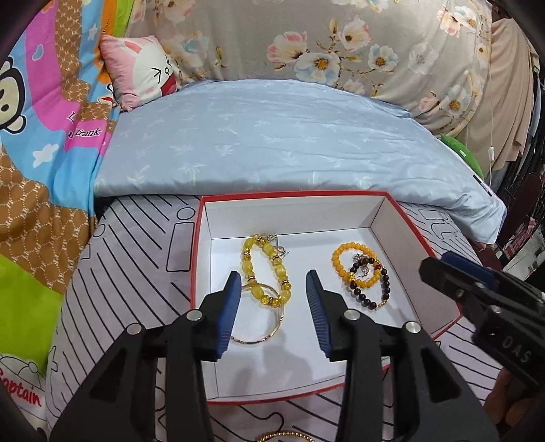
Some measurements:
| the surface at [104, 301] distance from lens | 16.2 centimetres |
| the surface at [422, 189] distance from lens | 33.5 centimetres |
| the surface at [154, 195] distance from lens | 29.3 centimetres |
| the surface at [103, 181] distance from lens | 25.5 centimetres |
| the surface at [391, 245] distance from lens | 24.0 centimetres |
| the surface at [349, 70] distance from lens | 79.2 centimetres |
